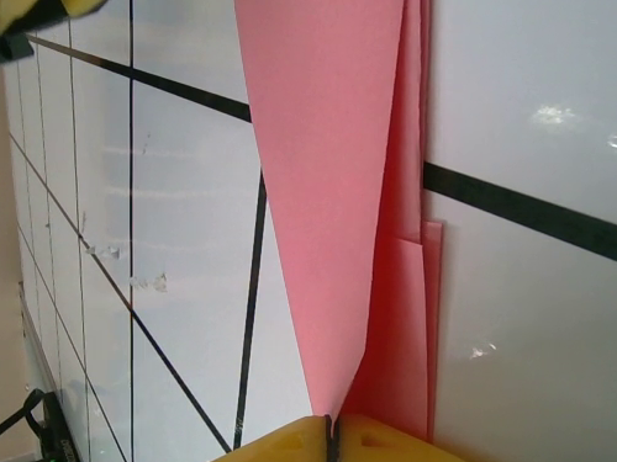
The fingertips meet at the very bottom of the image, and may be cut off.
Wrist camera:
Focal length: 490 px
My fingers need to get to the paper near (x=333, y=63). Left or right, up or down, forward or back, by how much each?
Left by 0.0 centimetres, then up by 6.6 centimetres, then forward by 2.3 centimetres.

